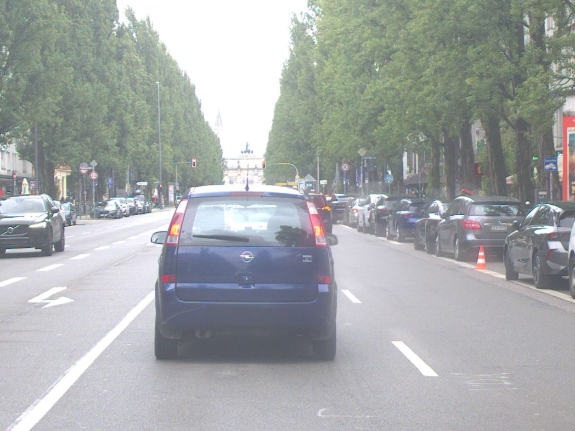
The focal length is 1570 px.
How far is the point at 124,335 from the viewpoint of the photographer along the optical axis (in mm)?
16722

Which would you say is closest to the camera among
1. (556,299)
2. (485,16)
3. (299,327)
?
(299,327)

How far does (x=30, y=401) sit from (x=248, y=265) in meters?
2.73

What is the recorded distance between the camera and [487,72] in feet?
176

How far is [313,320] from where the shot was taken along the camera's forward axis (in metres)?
13.5

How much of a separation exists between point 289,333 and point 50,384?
2.13 m

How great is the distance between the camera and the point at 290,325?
13.4 metres

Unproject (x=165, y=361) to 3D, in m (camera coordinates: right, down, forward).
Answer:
(-1.08, 1.28, 13.87)

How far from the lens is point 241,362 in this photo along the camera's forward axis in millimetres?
14149

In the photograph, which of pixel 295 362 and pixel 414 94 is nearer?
pixel 295 362

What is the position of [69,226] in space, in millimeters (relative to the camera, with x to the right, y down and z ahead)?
(-5864, 299, 42231)

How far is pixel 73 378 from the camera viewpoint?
42.0 feet

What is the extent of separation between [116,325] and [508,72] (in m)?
36.0

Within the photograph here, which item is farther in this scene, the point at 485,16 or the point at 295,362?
the point at 485,16

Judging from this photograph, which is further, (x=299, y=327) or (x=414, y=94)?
(x=414, y=94)

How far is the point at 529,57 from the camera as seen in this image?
52369 mm

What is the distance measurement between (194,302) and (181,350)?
50cm

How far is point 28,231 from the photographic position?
41260 millimetres

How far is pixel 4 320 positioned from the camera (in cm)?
1875

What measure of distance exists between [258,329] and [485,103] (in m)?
48.4

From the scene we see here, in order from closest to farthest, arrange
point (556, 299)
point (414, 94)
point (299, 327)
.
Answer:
1. point (299, 327)
2. point (556, 299)
3. point (414, 94)

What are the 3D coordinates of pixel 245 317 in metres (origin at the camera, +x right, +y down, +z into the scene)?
(-0.36, 0.87, 13.50)

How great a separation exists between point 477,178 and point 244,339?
200ft
